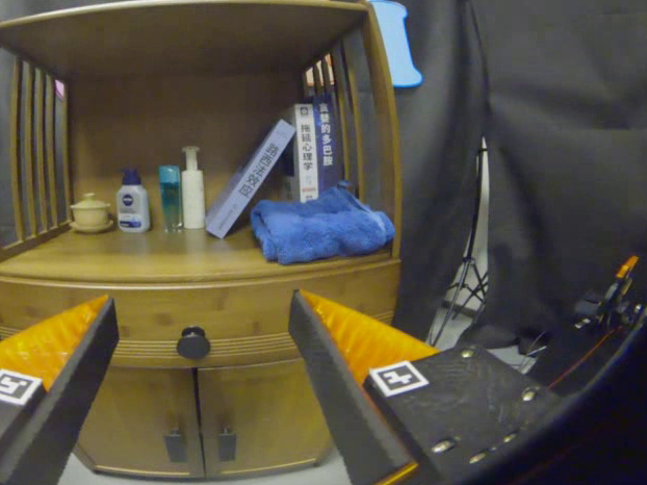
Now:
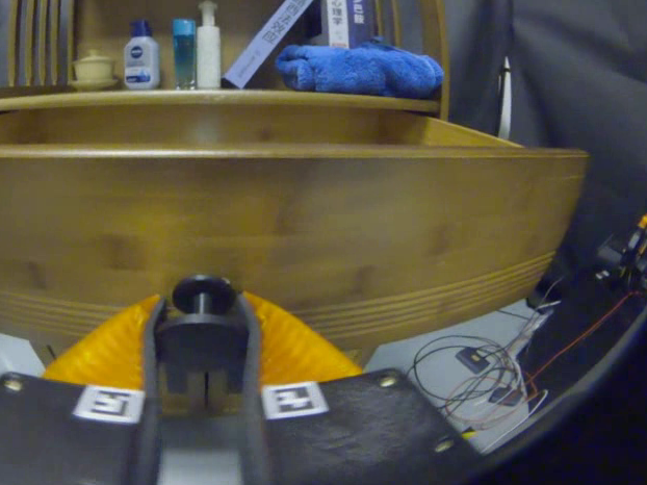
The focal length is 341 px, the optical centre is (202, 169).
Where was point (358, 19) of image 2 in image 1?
[327, 161]
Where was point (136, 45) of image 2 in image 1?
[127, 193]
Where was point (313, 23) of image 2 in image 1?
[287, 164]
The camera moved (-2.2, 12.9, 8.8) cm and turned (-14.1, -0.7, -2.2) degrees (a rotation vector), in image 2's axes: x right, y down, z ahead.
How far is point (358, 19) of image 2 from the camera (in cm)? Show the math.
Same point in image 1: (327, 161)
Lens distortion: too large to triangulate
Depth by eye ≈ 46.0 cm
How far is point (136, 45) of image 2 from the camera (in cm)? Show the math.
Same point in image 1: (127, 193)
Lens distortion: too large to triangulate
Depth by eye ≈ 55.8 cm
